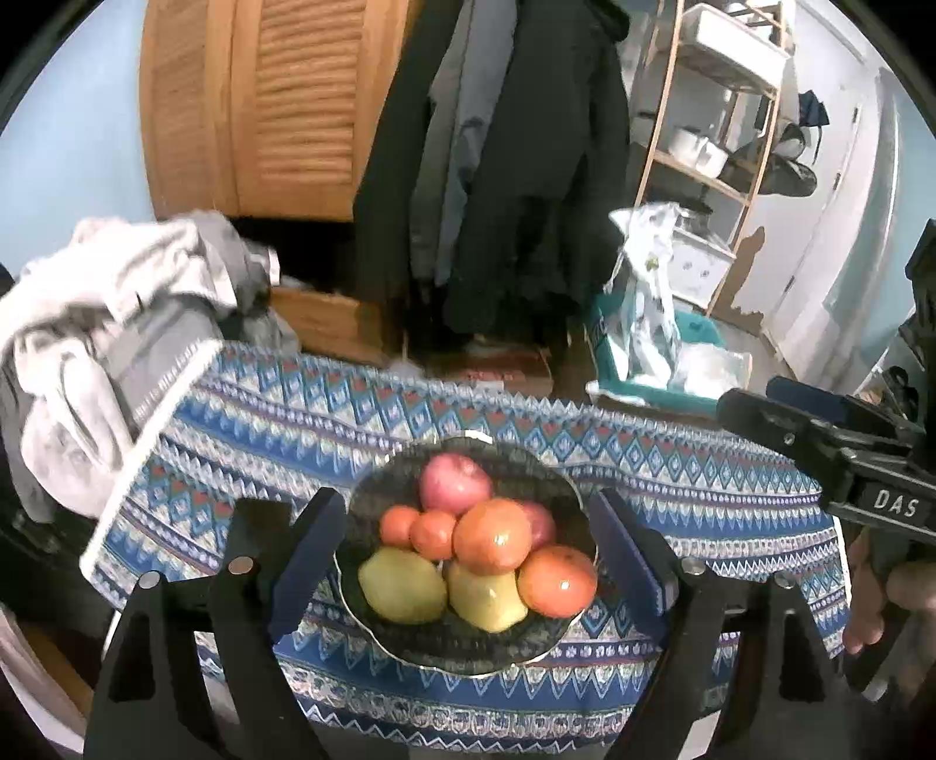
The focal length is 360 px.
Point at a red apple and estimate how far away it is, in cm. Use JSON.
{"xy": [455, 483], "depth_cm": 32.5}
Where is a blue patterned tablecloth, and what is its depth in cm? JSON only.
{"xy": [350, 421], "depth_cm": 41.6}
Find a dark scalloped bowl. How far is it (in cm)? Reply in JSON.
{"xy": [526, 643], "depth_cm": 27.6}
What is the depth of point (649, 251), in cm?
50.1
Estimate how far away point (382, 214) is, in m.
0.542
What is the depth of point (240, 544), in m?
0.294
